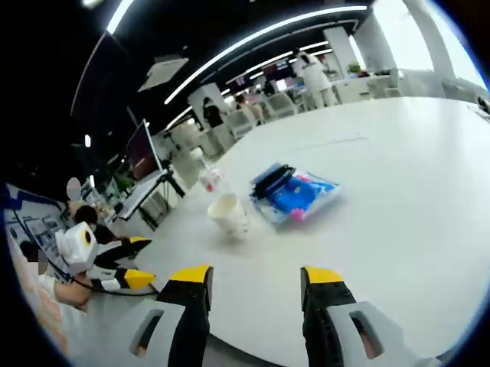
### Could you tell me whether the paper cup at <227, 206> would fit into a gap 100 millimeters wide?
Yep.

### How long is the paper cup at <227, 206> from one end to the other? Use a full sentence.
The actual length of the paper cup at <227, 206> is close to 90 millimeters.

